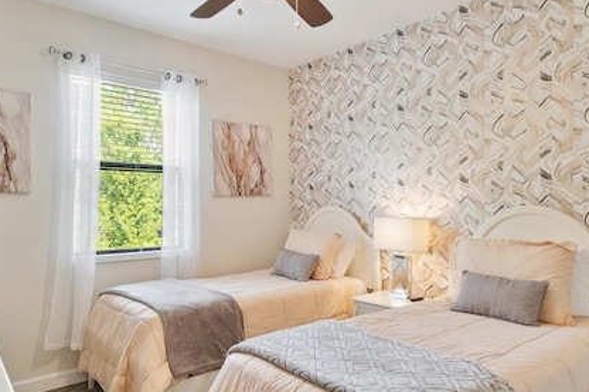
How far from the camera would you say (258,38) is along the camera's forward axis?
365 cm

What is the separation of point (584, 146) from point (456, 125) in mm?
809

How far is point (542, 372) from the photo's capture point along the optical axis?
1.64 m

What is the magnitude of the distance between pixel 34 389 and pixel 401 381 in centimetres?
265

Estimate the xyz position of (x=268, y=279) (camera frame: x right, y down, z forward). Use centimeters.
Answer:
(-21, 68, 342)

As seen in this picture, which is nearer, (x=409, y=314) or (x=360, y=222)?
(x=409, y=314)

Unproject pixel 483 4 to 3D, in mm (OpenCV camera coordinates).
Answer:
(1271, -1282, 2999)

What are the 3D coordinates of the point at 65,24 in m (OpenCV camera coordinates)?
(-1.63, -1.21, 3.10)

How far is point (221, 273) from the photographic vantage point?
12.8 feet

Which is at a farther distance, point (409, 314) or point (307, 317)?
point (307, 317)

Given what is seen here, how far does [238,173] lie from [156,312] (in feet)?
6.12

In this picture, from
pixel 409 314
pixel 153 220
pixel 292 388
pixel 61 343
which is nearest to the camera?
pixel 292 388

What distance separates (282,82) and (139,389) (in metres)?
3.23

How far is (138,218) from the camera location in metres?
3.44

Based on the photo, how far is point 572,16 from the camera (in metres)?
2.62

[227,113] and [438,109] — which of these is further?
[227,113]

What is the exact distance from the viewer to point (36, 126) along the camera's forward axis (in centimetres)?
294

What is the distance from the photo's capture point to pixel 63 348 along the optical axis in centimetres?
298

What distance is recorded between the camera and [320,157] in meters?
4.16

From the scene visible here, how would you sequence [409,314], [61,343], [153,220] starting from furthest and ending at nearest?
[153,220]
[61,343]
[409,314]

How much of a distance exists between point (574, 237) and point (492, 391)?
61.1 inches

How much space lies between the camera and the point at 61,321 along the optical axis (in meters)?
2.90

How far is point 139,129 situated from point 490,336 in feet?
9.40
